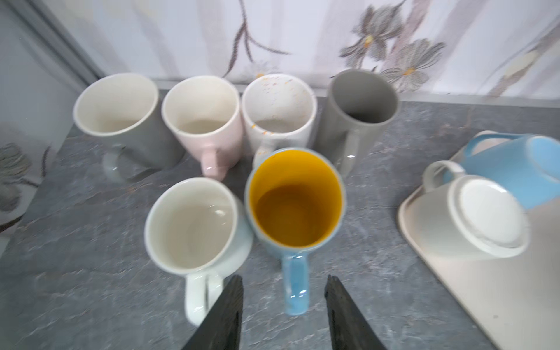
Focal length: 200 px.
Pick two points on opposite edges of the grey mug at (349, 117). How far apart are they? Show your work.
Physical size ≈ 6.8 cm
Edge pixels: (326, 101), (378, 138)
Size in pixels = sqrt((378 - 326)^2 + (138 - 101)^2) = 64 px
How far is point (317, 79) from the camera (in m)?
0.384
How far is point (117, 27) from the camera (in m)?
0.302
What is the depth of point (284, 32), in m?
0.315
